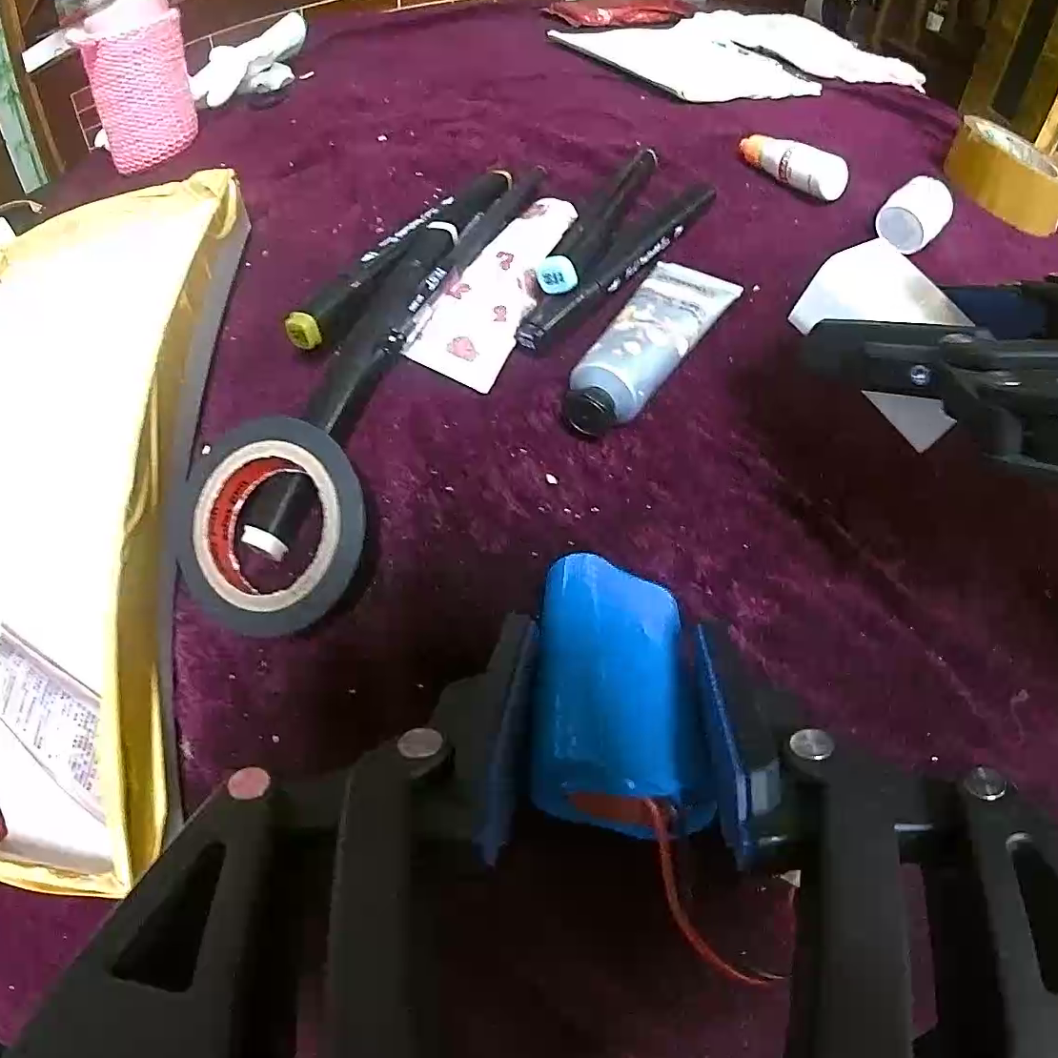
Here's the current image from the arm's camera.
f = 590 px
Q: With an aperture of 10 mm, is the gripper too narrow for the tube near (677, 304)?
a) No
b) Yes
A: b)
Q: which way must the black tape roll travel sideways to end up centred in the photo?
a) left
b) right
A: b)
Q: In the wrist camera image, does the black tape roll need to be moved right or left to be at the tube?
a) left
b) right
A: b)
